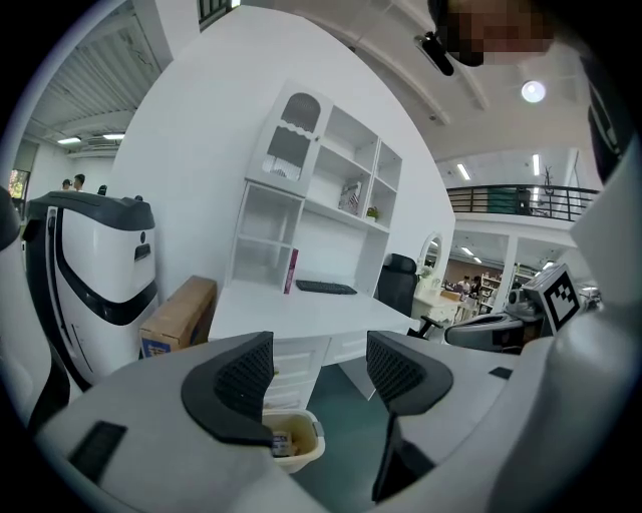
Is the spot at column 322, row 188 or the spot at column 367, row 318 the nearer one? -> spot at column 367, row 318
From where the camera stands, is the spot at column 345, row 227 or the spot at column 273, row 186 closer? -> spot at column 273, row 186
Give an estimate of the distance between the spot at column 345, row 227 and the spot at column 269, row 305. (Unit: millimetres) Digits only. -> 872
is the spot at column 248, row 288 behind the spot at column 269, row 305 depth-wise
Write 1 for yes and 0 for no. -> 1
